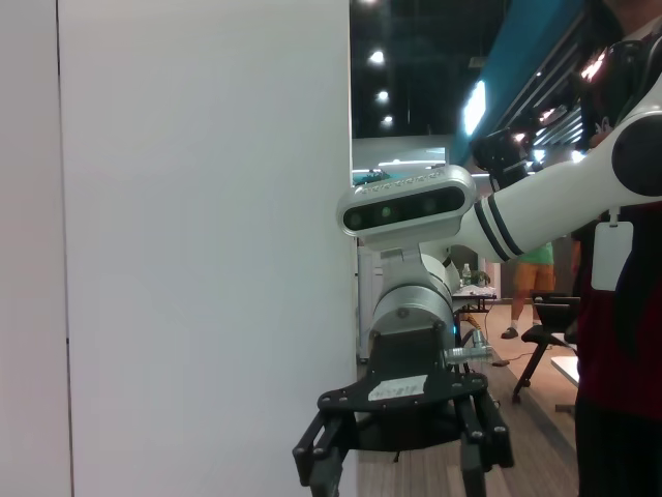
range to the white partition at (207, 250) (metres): 0.811
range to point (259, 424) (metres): 0.816
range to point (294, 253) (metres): 0.789
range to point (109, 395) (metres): 0.855
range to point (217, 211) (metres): 0.804
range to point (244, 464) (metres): 0.825
